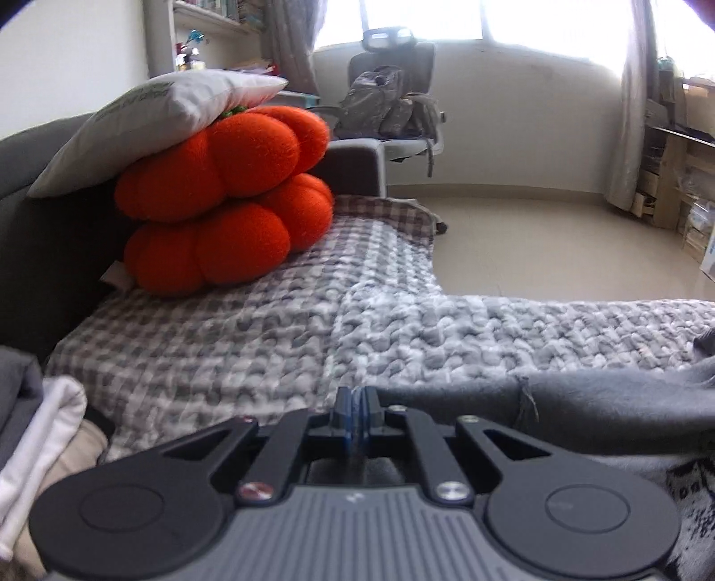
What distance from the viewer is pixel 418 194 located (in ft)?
6.841

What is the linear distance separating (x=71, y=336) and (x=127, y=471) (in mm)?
469

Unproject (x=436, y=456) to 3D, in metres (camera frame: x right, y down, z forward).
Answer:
(0.020, 0.034, 0.074)

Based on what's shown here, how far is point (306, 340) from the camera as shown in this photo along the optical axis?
0.318m

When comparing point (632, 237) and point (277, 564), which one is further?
point (632, 237)

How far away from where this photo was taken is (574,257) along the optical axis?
1264mm

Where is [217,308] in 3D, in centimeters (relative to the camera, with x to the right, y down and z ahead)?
(-17.2, -0.9, 39.8)

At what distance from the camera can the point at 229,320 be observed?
1.182ft

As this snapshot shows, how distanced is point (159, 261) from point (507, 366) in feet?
1.439

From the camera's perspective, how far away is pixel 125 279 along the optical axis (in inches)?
18.44

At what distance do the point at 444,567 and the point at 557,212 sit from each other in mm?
2252

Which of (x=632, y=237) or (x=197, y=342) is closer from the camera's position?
(x=197, y=342)

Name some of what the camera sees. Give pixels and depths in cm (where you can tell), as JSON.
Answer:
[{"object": "backpack", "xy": [393, 107], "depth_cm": 126.8}, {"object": "pale floor", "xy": [559, 242], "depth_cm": 140.7}, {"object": "checked blanket", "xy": [268, 322], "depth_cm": 34.6}, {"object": "white pillow", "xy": [157, 121], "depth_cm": 29.9}, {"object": "grey garment", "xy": [581, 402]}]

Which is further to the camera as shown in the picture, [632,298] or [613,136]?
[613,136]

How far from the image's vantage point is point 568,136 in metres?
1.697

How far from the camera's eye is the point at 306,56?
153.5cm

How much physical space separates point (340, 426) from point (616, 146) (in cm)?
267.7

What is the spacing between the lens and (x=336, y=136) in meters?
1.414
